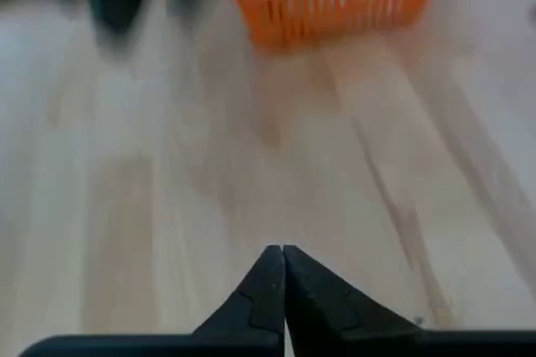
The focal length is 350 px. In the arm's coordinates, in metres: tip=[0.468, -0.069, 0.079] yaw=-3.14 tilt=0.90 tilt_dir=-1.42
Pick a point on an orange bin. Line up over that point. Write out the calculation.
Orange bin: pixel (290, 22)
Going straight down, the gripper lands at: (294, 312)
Offset right in the picture ≈ 0.012 m
Offset up in the picture ≈ 0.196 m
Picture right, in the arm's axes = (cos(yaw), sin(yaw)) = (cos(-3.14), sin(-3.14)) = (-1.000, -0.002)
Picture up, in the arm's axes = (-sin(yaw), cos(yaw)) = (0.002, -1.000)
Move = offset right × picture right + offset up × picture up = 0.012 × (-1.000, -0.002) + 0.196 × (0.002, -1.000) = (-0.012, -0.196) m
Target = tip + move = (0.468, -0.069) + (-0.012, -0.196) = (0.456, -0.265) m
Distance to move = √((-0.012)² + (-0.196)²) = 0.196 m
Already lined up (within 0.02 m)? 0.196 ≥ 0.02, so no
